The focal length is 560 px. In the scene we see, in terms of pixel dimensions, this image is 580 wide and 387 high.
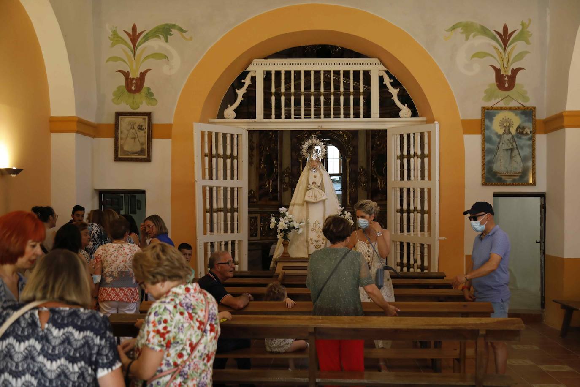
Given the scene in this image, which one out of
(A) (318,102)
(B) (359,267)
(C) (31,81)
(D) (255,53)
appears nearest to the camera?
(B) (359,267)

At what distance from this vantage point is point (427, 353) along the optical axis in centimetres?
464

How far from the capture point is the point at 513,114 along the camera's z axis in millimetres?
8414

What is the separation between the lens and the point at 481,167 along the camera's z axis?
845 cm

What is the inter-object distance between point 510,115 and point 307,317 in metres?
5.92

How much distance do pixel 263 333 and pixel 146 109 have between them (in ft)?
18.6

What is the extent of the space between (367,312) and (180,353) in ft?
7.27

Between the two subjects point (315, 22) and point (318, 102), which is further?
point (318, 102)

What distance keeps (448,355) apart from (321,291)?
1.41 meters

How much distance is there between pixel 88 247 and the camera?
6.01 m

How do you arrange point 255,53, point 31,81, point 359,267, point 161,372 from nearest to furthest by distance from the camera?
point 161,372 → point 359,267 → point 31,81 → point 255,53

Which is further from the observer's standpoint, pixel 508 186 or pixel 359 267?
pixel 508 186

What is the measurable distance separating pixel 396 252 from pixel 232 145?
328cm

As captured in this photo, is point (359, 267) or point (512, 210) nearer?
point (359, 267)

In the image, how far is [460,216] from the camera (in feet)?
27.6

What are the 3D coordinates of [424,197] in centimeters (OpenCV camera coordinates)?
(208, 6, 866)

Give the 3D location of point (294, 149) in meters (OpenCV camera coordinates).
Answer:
(0.13, -1.16, 14.74)

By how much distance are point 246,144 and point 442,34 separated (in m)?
3.48

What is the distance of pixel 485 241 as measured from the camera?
5141 millimetres

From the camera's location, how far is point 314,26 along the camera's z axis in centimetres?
859

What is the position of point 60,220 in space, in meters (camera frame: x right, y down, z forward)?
(-3.28, 0.39, 7.99)

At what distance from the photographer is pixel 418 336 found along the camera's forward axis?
151 inches

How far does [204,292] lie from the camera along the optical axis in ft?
9.48
